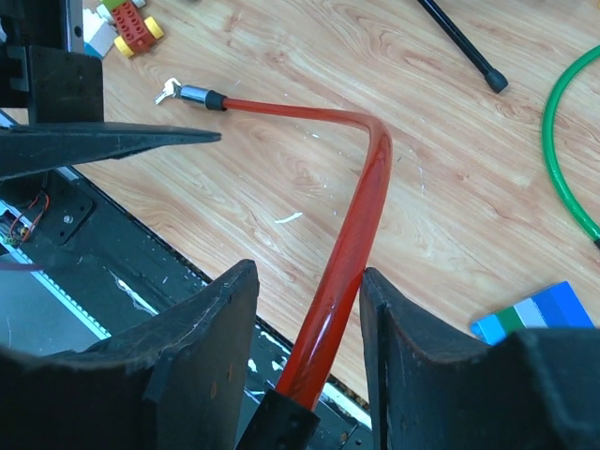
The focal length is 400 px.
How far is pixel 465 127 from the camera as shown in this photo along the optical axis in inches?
17.94

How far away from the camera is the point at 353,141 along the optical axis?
479mm

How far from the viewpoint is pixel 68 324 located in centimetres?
50.1

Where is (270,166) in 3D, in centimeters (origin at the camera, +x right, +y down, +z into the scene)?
(-3.5, -7.1, 49.4)

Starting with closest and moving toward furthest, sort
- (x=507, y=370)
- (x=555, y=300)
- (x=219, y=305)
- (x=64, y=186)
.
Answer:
(x=507, y=370)
(x=219, y=305)
(x=555, y=300)
(x=64, y=186)

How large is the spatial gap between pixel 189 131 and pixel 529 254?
367 mm

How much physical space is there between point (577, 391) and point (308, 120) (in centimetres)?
48.6

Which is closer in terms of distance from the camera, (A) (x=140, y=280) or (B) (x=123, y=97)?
(A) (x=140, y=280)

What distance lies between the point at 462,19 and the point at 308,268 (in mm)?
361

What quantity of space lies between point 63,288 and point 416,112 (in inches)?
19.00

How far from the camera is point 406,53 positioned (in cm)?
48.9

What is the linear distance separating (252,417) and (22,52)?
0.225 metres

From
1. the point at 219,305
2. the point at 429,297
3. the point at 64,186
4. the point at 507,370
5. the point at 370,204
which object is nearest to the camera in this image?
the point at 507,370

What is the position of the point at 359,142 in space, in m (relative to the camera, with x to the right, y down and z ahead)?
(0.072, -0.099, 0.478)

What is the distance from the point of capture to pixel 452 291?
1.385 feet

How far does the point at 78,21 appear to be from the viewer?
232 millimetres

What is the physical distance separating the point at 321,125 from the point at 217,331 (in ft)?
1.412

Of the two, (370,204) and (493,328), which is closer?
(370,204)

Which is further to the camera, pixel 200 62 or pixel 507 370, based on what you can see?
pixel 200 62

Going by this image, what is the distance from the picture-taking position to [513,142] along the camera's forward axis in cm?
44.1

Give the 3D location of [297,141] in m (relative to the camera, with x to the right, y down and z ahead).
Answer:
(-0.002, -0.103, 0.494)

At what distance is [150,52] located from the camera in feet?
1.857

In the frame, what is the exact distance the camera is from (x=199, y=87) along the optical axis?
0.523m
